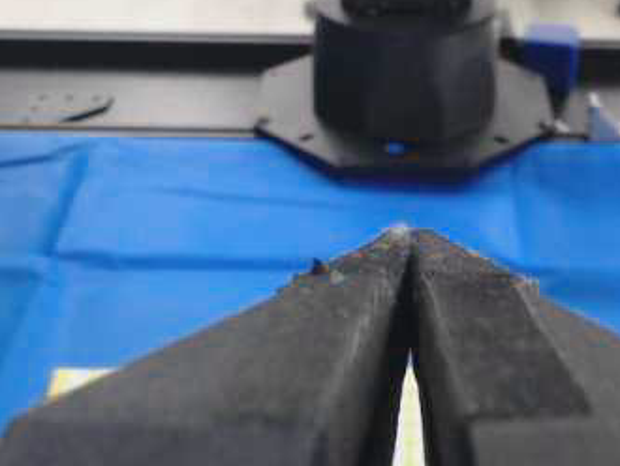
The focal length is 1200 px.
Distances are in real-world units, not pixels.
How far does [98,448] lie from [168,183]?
62.0cm

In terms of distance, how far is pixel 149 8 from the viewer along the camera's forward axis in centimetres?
293.8

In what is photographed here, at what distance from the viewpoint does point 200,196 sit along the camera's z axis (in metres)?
0.666

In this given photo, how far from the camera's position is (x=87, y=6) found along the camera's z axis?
2.956 meters

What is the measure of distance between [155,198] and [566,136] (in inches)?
9.62

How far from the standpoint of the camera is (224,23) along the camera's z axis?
2860 millimetres

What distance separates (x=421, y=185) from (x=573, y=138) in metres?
0.105

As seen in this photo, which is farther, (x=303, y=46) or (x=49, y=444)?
(x=303, y=46)

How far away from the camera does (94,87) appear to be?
798mm

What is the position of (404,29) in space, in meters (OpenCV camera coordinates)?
(0.050, -0.109, 0.634)

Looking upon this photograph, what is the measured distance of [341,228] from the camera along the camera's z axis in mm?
635

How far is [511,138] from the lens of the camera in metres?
0.675

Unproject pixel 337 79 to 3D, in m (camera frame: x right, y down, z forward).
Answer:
(0.015, -0.086, 0.673)

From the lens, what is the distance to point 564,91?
2.499ft

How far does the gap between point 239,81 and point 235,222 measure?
190 millimetres

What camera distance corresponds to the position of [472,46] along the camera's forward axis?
2.126ft

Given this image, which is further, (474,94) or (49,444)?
(474,94)

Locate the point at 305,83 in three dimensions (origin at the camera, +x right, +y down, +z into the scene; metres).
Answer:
(-0.003, -0.093, 0.746)

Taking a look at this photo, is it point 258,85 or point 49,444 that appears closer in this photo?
point 49,444

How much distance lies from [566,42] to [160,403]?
2.341ft

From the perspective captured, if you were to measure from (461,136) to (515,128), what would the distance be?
35 mm
